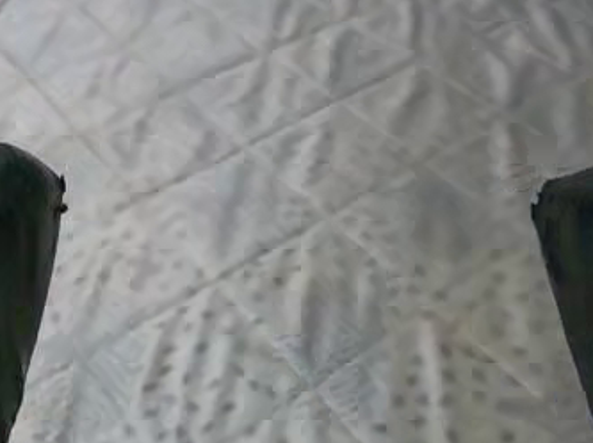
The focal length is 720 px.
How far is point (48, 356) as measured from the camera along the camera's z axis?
0.464 metres

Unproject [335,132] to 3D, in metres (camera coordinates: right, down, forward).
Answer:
(0.032, -0.075, 0.612)

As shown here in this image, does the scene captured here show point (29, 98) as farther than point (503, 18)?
No

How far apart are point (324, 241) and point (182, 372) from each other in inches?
5.59

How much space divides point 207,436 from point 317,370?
0.079 metres

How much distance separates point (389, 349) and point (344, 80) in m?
0.280

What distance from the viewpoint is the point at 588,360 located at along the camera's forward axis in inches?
3.79

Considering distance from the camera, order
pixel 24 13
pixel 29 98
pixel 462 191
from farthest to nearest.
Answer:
pixel 24 13
pixel 29 98
pixel 462 191

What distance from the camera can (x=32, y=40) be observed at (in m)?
0.701

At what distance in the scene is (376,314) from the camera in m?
0.493

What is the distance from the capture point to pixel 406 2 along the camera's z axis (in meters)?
0.754

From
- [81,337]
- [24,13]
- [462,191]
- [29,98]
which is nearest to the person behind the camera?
[81,337]

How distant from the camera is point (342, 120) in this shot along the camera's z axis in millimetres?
623

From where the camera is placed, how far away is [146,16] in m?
0.731

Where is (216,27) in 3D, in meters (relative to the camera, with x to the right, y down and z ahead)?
(-0.082, -0.196, 0.716)

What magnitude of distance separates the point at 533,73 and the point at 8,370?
2.171 ft

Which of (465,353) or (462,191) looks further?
(462,191)

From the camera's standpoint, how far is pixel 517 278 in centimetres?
51.6

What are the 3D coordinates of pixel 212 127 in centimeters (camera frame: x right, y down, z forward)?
(-7.3, -8.1, 61.5)

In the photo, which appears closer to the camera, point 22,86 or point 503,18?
point 22,86

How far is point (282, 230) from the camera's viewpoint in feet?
1.769

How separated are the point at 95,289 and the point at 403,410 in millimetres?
218

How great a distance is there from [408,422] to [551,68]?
392 millimetres
